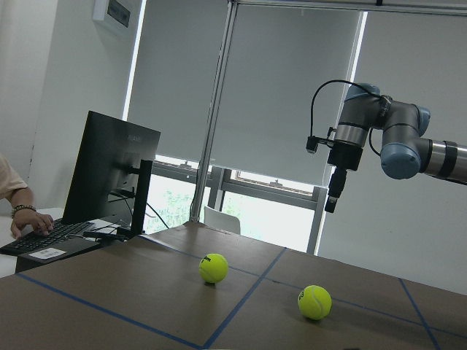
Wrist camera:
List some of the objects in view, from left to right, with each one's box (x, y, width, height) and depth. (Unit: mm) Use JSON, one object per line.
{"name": "black keyboard", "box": [0, 219, 94, 37], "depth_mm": 1186}
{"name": "beaded bracelet", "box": [11, 204, 25, 14], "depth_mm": 1136}
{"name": "black computer monitor", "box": [62, 111, 99, 126], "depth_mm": 1060}
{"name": "yellow tennis ball", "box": [198, 253, 30, 30], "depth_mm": 770}
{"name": "white chair", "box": [204, 206, 37, 28], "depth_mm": 2181}
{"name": "yellow tennis ball", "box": [298, 285, 34, 35], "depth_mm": 682}
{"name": "gray roller blind", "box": [319, 12, 148, 283], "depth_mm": 2157}

